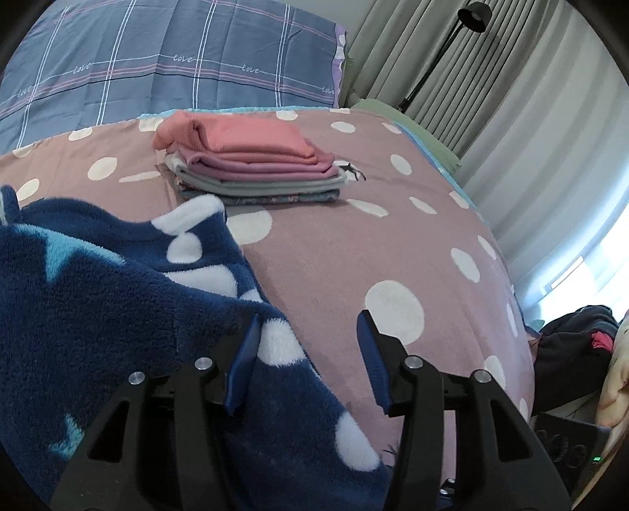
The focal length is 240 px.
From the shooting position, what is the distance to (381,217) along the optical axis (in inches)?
13.18

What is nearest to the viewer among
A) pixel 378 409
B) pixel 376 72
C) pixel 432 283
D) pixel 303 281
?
pixel 378 409

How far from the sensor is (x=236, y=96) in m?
0.650

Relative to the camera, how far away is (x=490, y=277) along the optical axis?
14.28 inches

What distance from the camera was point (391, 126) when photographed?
2.230ft

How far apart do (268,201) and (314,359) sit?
0.587 feet

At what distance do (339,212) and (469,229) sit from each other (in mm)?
358

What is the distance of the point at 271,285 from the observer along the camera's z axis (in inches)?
8.11

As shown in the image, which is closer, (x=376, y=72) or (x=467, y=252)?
(x=467, y=252)

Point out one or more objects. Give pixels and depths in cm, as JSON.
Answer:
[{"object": "pink polka-dot bedspread", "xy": [353, 244], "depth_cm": 27.6}]

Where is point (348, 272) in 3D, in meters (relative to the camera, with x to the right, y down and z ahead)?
(0.037, 0.017, 0.245)

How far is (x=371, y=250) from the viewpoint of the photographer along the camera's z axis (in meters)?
0.279

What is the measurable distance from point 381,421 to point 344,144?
0.564m

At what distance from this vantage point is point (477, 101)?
0.681m

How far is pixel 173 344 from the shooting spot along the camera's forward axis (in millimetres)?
110

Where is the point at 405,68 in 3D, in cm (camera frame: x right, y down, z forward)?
(46.9, -93.9, 87.2)

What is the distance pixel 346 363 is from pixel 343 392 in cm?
2.5

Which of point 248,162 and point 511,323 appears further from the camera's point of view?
point 511,323
